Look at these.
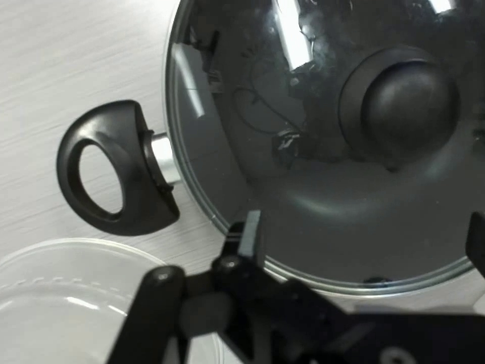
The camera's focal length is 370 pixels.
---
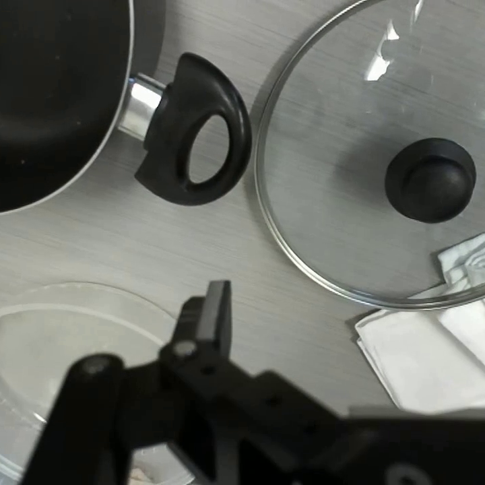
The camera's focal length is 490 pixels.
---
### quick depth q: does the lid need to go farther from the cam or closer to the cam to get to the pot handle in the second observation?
Closer.

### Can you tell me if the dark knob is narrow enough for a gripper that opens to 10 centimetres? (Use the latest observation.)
Yes.

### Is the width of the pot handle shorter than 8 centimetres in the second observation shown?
Yes.

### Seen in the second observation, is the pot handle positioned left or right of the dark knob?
Left.

